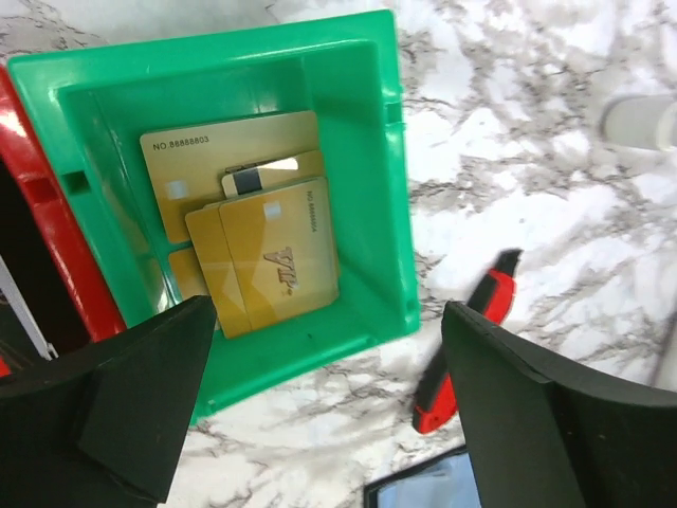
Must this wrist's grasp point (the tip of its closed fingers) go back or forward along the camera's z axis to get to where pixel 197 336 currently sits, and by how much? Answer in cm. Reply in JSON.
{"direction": "back", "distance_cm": 2.3}

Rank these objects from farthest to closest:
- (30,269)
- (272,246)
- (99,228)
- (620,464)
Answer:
(272,246) → (30,269) → (99,228) → (620,464)

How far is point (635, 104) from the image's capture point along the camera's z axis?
0.292 metres

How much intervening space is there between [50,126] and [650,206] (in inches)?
17.76

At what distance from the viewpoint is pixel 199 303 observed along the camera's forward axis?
13.4 centimetres

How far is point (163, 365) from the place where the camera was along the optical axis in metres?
0.103

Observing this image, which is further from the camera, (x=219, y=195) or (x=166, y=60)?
(x=219, y=195)

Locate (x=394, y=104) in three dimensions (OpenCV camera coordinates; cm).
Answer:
(2.0, -5.9, 15.7)

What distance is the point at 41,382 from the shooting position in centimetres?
7.1

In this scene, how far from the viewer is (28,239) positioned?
0.506 feet

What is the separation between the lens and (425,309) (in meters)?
0.312

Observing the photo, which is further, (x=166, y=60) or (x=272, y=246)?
(x=272, y=246)

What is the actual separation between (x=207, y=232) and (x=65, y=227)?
82 millimetres

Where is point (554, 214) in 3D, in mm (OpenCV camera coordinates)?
(171, -36, 331)

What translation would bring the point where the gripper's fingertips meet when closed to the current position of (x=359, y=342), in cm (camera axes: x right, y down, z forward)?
(1.7, 2.9, 9.0)

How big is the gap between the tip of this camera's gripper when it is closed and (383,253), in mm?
57

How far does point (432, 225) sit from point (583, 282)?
0.191 metres

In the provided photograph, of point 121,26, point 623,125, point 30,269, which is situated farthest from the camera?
point 623,125

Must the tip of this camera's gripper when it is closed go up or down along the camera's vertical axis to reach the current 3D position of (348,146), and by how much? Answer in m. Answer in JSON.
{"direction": "up", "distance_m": 0.071}

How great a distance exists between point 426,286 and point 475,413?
204 mm

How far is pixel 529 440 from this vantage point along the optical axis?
7.3 centimetres

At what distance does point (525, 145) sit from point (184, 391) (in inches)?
10.82

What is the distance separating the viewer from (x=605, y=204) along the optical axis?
35.1cm

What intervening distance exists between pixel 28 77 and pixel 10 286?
80 mm

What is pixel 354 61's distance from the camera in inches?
6.39

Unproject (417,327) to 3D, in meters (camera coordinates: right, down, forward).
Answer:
(0.038, 0.034, 0.206)

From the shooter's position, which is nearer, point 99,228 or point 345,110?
point 99,228
